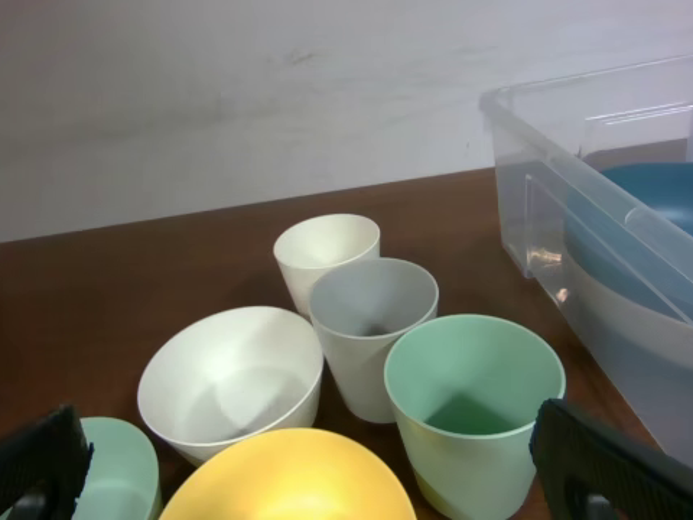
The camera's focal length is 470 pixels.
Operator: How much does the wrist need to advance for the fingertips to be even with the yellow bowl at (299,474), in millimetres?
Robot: 100
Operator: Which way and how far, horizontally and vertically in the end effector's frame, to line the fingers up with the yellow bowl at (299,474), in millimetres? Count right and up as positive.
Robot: [-8, -136]
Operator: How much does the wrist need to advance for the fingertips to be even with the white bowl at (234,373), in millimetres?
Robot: 212
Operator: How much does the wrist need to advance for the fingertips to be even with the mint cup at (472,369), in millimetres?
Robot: 132
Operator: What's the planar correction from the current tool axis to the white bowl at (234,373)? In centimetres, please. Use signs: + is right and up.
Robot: [-6.1, -16.1]
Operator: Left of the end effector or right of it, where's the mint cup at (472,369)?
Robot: right
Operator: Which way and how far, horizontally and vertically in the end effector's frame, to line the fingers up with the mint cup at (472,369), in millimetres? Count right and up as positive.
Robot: [86, -92]
